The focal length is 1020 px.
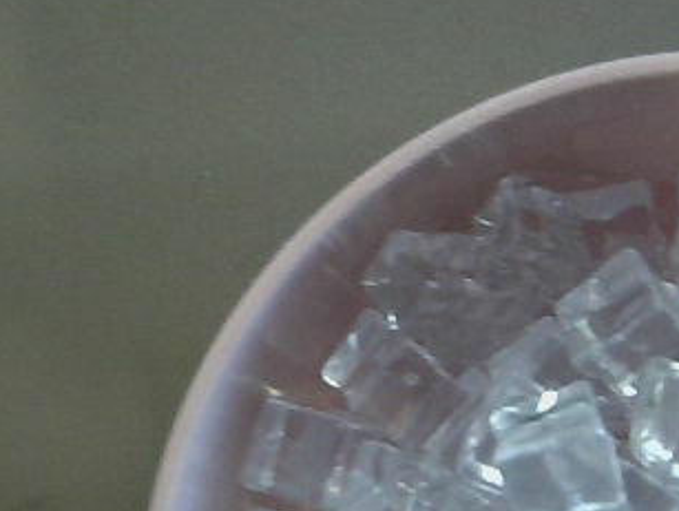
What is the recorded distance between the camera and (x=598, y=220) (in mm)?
232

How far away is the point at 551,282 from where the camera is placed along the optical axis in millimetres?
230

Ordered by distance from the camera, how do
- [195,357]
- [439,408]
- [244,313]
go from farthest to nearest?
[195,357]
[439,408]
[244,313]

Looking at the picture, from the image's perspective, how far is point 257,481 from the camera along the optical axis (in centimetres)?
22.7

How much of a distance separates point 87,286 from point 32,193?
0.030 meters

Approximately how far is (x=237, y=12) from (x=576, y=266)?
0.116m

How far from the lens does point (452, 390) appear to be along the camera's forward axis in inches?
9.17

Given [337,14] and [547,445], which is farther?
[337,14]

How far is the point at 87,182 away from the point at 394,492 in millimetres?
122

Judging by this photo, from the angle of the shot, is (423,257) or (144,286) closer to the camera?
(423,257)

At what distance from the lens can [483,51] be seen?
0.279 m

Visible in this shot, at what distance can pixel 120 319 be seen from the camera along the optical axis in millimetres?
279

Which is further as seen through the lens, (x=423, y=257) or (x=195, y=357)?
(x=195, y=357)

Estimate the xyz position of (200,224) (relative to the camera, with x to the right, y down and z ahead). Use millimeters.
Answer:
(-38, -8, 279)

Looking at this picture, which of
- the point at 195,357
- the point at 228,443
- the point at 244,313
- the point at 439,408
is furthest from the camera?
the point at 195,357

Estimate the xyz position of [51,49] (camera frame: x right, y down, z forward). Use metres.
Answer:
(-0.079, -0.056, 0.279)

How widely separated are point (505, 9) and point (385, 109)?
0.041 m

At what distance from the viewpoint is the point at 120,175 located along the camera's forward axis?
0.279 meters

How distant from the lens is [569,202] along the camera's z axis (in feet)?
0.758

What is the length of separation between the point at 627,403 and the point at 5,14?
0.625ft

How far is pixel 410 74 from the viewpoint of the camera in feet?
0.916

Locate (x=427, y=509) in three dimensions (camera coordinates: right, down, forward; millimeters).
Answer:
(19, 55, 219)
